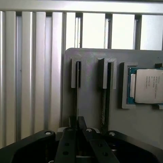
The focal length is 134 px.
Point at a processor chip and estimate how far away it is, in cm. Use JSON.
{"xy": [149, 85], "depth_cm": 16.1}
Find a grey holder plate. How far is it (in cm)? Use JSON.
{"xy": [92, 109], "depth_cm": 17.7}
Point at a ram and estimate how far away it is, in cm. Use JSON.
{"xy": [77, 85], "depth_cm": 15.4}
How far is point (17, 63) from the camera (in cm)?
18.4
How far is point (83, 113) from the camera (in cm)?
17.7
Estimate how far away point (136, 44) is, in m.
0.183
